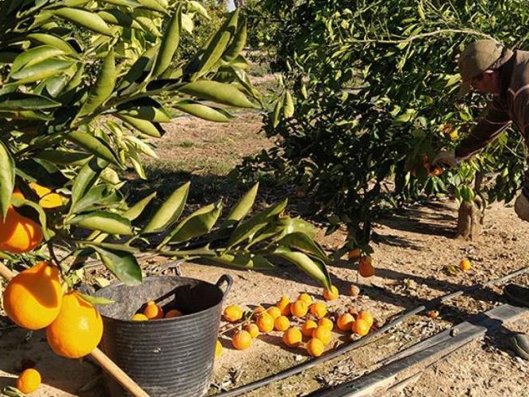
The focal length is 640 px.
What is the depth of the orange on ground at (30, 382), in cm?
269.1
